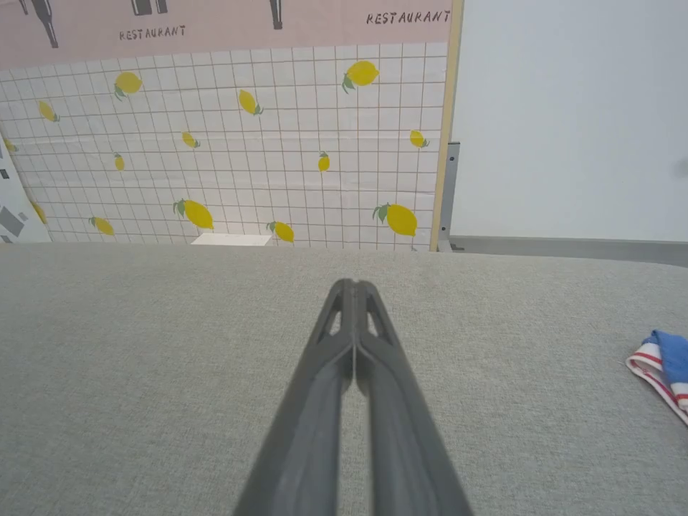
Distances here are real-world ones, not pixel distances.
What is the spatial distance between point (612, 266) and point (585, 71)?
0.642 metres

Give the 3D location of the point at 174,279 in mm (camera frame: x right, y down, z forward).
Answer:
(-185, 24, 380)

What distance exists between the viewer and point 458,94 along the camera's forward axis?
85.9 centimetres

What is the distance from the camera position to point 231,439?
0.216 metres

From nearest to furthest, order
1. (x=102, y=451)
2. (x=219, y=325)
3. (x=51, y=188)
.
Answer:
(x=102, y=451) < (x=219, y=325) < (x=51, y=188)

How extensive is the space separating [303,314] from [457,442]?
0.526 ft

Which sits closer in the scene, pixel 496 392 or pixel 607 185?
pixel 496 392

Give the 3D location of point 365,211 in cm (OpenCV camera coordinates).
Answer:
(5.0, -11.3, 86.4)

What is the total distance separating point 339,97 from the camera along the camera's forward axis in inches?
29.45

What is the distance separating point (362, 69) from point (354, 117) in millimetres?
96

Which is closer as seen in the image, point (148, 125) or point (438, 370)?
point (438, 370)

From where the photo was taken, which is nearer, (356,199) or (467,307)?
(467,307)

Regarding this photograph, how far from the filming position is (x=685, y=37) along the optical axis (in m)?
0.737

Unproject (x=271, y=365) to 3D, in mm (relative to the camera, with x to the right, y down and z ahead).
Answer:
(-56, 83, 269)

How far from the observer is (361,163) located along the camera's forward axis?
81.0cm

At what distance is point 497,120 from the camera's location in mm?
876

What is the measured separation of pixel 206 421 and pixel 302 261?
0.215 m

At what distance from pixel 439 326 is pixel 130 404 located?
0.808 feet

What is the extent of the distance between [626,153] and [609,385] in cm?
87.1

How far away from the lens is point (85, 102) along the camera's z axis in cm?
83.4

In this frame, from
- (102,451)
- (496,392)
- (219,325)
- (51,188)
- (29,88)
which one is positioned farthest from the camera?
(51,188)

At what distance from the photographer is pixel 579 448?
218 mm

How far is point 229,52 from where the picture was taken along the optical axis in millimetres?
736
